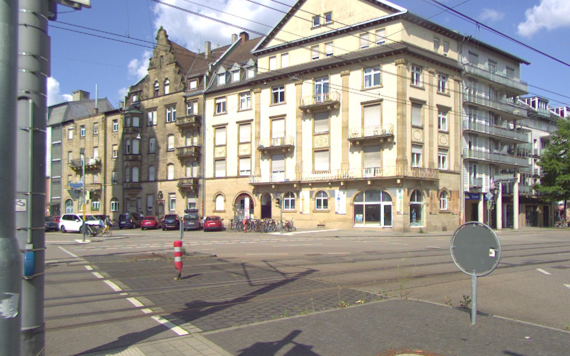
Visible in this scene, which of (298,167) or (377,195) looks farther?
(298,167)

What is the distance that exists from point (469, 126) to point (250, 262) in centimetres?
3636

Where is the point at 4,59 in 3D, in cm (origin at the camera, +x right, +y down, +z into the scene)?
(-118, -48, 163)

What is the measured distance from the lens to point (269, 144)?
40911mm

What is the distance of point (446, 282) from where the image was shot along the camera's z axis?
8.27 m

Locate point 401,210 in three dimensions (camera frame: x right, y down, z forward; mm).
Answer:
(10136, 2760, 34702)

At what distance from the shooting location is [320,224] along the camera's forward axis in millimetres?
38506

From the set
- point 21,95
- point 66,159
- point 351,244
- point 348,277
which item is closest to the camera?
point 21,95

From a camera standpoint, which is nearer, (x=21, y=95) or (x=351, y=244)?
(x=21, y=95)

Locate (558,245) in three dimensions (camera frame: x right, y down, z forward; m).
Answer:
(11.91, 2.84, 17.53)

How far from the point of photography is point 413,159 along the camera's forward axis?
120 feet

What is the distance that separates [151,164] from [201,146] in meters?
9.00

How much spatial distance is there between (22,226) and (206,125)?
44648mm

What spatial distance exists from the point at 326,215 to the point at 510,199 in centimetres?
2432

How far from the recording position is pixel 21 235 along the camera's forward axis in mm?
3054

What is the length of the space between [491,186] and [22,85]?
48266 mm

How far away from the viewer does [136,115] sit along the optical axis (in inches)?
2079

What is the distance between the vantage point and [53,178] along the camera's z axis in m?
64.3

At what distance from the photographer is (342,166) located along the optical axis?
37610 mm

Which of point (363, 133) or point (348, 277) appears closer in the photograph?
point (348, 277)

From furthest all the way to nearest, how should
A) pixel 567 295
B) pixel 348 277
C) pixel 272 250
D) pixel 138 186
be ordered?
pixel 138 186
pixel 272 250
pixel 348 277
pixel 567 295

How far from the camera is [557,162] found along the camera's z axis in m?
52.2

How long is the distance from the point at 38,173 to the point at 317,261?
891cm
